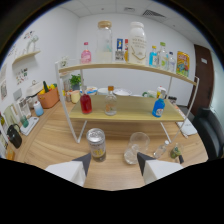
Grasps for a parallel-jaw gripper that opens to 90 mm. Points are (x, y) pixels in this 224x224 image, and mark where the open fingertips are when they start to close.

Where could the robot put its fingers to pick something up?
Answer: [[84, 143], [108, 139]]

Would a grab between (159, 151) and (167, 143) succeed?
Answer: Yes

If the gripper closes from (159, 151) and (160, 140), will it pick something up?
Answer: No

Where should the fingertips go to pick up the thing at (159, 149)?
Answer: [[158, 145], [168, 149]]

